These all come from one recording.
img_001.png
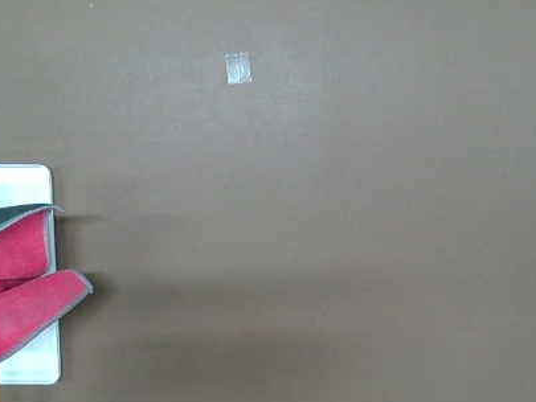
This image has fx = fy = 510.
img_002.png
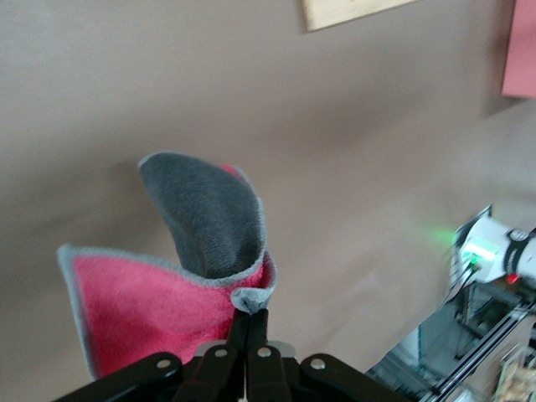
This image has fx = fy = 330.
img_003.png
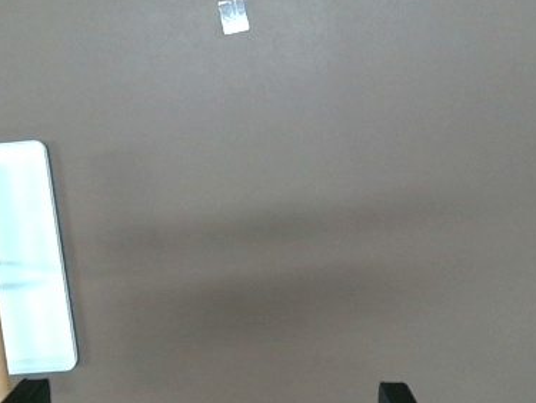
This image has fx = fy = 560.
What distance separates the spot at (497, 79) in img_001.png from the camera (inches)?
around 21.9 inches
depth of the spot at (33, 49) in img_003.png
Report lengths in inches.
around 20.4 inches
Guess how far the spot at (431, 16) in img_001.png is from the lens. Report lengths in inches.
around 21.5 inches
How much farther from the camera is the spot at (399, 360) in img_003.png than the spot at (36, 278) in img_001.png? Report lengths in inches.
4.5 inches
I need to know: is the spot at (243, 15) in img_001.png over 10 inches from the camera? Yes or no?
yes
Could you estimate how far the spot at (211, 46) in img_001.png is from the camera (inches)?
around 20.9 inches
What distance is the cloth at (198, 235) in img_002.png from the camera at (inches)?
around 7.7 inches
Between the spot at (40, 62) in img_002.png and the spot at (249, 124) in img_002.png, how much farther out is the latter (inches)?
around 5.9 inches
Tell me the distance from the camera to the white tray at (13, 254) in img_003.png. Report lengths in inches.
around 21.6 inches
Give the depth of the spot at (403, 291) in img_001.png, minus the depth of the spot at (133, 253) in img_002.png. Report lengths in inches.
4.1 inches
